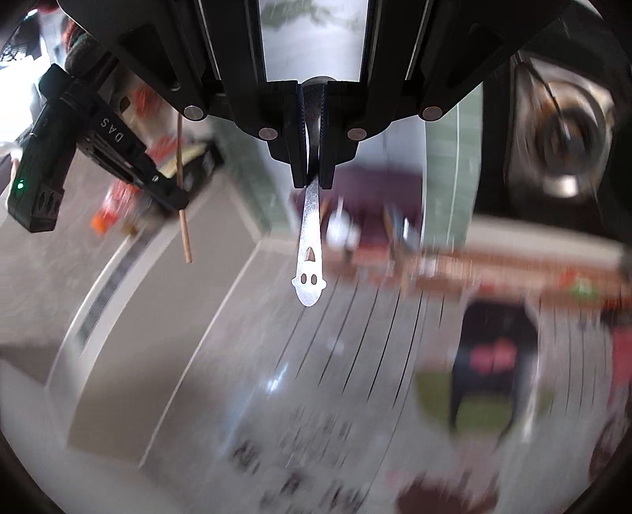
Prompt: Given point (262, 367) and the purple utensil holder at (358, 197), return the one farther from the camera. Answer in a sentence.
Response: Point (262, 367), it's more distant.

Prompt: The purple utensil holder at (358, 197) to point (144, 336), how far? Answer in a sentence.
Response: My estimate is 41.9 centimetres.

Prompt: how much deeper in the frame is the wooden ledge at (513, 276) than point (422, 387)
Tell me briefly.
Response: Just about 5.6 centimetres.

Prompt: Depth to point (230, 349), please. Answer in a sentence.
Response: The camera is 42.3 centimetres from point (230, 349).

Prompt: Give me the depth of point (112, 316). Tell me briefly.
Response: Somewhere near 28.1 centimetres.

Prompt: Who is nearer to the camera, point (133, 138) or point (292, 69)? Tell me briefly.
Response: Point (133, 138), by the look of it.

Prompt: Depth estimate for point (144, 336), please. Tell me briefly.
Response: Close to 32.6 centimetres.

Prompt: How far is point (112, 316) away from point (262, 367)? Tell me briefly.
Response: Around 27.7 centimetres, point to point.

